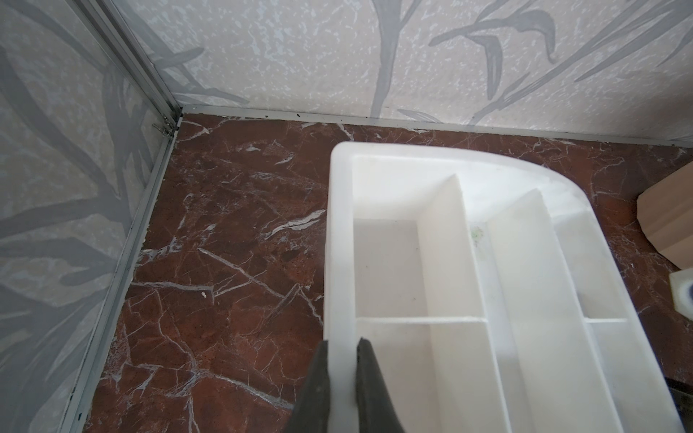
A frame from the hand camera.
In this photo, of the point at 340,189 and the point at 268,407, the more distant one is the point at 268,407.
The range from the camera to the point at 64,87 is 29 cm.
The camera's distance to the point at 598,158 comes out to 48 cm.
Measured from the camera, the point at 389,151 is 14 cm away.
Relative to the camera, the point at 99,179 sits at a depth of 34 cm.
